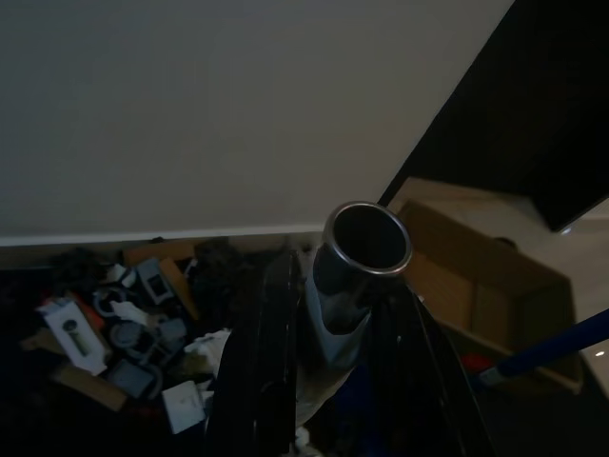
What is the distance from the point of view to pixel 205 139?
38.7 centimetres

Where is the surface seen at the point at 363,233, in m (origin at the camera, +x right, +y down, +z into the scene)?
(0.013, 0.001, 0.080)

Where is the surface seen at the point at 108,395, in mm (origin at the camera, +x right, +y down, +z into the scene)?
(-222, 188, 423)

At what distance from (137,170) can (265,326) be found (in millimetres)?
376

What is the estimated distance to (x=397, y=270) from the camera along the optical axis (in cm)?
7.2

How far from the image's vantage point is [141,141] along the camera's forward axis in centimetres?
36.6

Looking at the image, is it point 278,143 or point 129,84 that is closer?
point 129,84

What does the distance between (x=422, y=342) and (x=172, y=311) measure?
0.458 m

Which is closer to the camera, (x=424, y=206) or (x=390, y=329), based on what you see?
(x=390, y=329)

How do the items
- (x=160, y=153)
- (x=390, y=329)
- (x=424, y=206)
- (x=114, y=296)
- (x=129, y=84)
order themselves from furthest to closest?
(x=424, y=206) → (x=114, y=296) → (x=160, y=153) → (x=129, y=84) → (x=390, y=329)

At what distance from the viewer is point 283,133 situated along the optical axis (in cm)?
41.2

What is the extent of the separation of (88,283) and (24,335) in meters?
0.084

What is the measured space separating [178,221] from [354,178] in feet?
0.785

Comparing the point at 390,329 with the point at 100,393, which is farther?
the point at 100,393

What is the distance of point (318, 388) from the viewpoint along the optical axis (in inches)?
3.83

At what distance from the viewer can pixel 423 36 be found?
1.178ft

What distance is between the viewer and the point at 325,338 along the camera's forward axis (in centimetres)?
8.2

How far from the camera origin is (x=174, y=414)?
0.433m

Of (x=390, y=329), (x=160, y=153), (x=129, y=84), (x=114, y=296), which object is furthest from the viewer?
(x=114, y=296)

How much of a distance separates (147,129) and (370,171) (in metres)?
0.287

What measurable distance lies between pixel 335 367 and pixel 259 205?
0.429 meters

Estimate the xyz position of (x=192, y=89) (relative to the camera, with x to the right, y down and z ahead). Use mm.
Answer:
(-100, -123, 336)

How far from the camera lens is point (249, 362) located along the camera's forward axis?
0.065m
